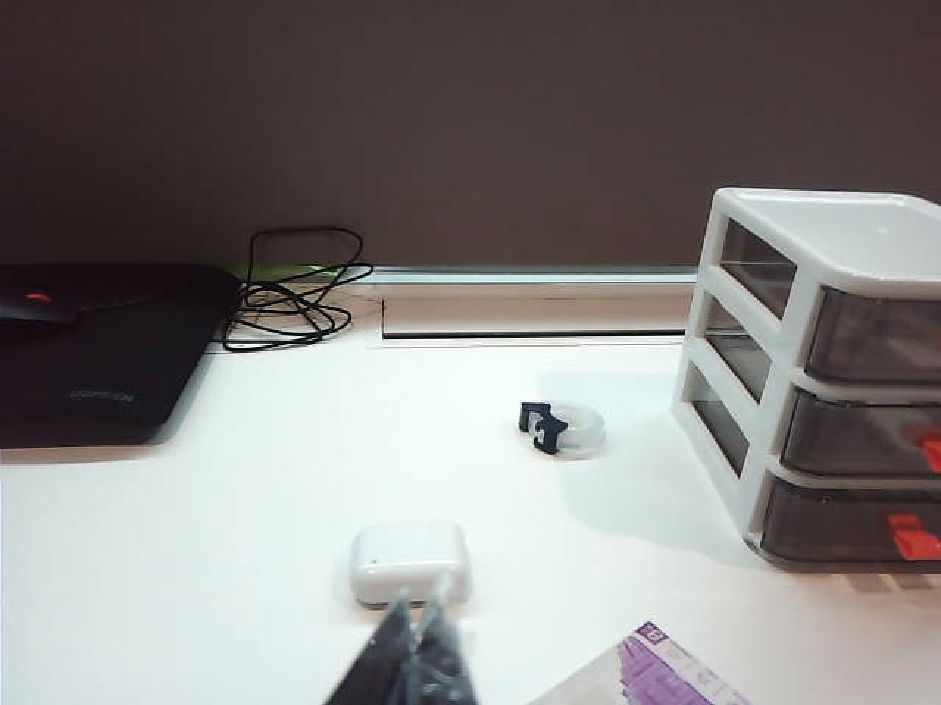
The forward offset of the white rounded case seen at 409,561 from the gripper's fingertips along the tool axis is 15.4 cm.
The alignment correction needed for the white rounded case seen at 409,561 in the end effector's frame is 2.6 cm to the left and 15.0 cm down.
